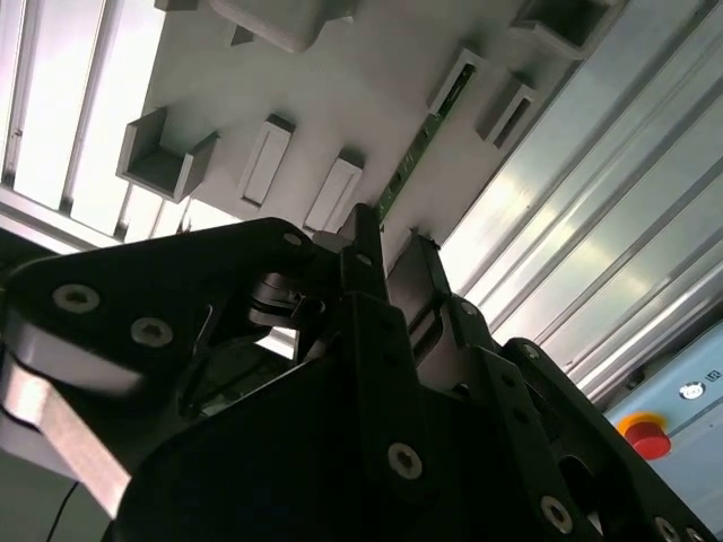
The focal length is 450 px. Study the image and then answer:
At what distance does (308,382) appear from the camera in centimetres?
8.1

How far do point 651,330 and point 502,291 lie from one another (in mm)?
123

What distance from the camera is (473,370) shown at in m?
0.097

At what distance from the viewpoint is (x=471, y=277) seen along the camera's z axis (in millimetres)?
326

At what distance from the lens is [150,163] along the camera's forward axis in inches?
10.47

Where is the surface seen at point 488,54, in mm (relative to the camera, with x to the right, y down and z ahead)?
(71, -117, 244)

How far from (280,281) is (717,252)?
0.330 meters

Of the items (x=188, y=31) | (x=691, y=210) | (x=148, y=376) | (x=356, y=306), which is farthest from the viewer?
(x=691, y=210)

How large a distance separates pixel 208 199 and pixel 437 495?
10.66 inches

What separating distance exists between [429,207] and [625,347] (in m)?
0.202

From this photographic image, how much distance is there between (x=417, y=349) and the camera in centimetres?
13.0

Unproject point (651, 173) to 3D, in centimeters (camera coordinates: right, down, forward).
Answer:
(18.3, -5.9, 27.9)

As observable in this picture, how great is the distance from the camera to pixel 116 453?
6.3 centimetres

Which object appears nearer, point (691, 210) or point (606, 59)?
point (606, 59)

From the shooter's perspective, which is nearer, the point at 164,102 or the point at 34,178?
the point at 164,102

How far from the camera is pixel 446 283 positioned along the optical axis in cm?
13.8

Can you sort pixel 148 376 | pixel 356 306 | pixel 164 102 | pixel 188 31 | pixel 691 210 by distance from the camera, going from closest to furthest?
pixel 148 376
pixel 356 306
pixel 188 31
pixel 164 102
pixel 691 210

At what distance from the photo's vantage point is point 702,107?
25.8cm

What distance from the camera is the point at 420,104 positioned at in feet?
0.849

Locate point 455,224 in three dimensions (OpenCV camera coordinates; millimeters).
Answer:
(64, -29, 299)

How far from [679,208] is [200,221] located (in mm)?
323

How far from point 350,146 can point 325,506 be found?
23.6cm
